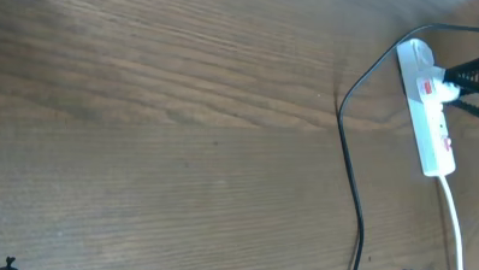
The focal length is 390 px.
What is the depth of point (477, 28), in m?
0.84
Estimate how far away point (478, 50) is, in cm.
83.2
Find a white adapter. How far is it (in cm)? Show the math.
Position in the image: (427, 92)
Endpoints: (421, 42), (450, 172)
Apparent size = √((450 - 421)² + (172 - 42)²) = 133 px
Physical size ≈ 20.3 cm
Depth = focal length × physical size / apparent size = 390 × 20.3 / 133 = 59.5 cm
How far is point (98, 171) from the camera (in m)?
0.30
